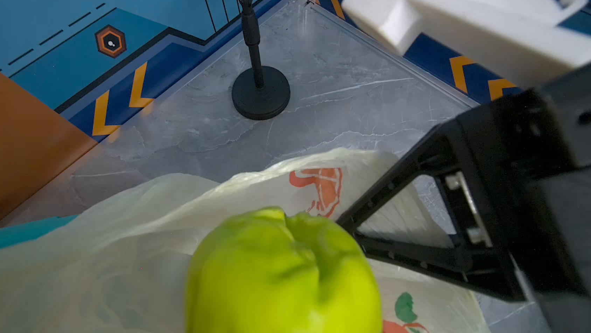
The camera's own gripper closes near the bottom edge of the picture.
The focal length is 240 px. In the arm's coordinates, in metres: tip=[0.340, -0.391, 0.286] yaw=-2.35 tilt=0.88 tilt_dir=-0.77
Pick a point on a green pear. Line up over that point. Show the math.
Green pear: at (282, 300)
Going straight down, the gripper lands at: (287, 319)
Error right in the picture ≈ -0.001 m
Error up in the picture ≈ 0.007 m
Picture right, in the arm's axes = (cos(yaw), sin(yaw)) = (cos(-2.35), sin(-2.35)) = (-0.703, -0.711)
Picture up, in the arm's axes = (-sin(yaw), cos(yaw)) = (0.711, -0.703)
Move = error right · picture right + error up · picture up = -0.001 · (-0.703, -0.711) + 0.007 · (0.711, -0.703) = (0.006, -0.004) m
Target = tip + move = (0.340, -0.391) + (0.006, -0.004) = (0.346, -0.395) m
Distance to move = √(0.006² + (-0.004)²) = 0.007 m
Lined up before the move (within 0.02 m)? 0.007 < 0.02, so yes
